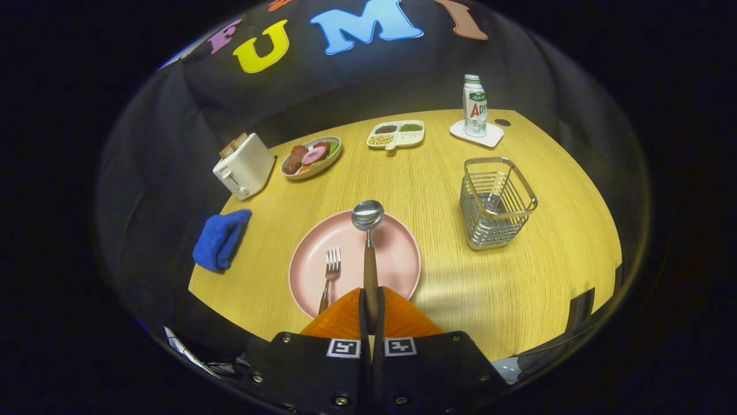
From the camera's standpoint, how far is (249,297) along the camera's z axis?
27.4cm

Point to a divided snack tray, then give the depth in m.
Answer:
(396, 134), 0.478 m

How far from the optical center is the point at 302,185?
45.6 cm

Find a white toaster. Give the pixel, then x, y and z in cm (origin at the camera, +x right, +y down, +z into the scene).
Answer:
(243, 166), at (-36.3, -15.9, 42.8)

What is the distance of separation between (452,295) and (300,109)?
0.841 metres

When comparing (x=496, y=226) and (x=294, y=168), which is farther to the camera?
(x=294, y=168)

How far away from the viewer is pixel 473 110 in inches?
13.48

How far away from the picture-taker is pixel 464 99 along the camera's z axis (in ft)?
1.139

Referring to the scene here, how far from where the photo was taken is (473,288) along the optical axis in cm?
19.9

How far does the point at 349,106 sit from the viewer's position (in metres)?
0.606

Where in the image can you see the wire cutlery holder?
(496, 202)

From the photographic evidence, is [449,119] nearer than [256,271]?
No

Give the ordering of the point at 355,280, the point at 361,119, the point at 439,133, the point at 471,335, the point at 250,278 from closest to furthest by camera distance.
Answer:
the point at 471,335
the point at 355,280
the point at 250,278
the point at 439,133
the point at 361,119

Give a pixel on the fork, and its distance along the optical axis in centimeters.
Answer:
[330,273], 26.0 centimeters

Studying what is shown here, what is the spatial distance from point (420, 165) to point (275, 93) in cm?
68.2

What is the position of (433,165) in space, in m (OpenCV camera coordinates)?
(0.130, -0.120, 0.372)

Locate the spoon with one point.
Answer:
(368, 230)

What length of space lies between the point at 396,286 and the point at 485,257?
0.131 m

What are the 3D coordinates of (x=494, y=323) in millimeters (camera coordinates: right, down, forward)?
(149, 151, 158)

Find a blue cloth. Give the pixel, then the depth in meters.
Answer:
[220,239], 0.326 meters

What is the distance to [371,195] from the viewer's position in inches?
14.22

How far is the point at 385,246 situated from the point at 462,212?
0.132 metres

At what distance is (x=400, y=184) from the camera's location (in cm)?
36.2
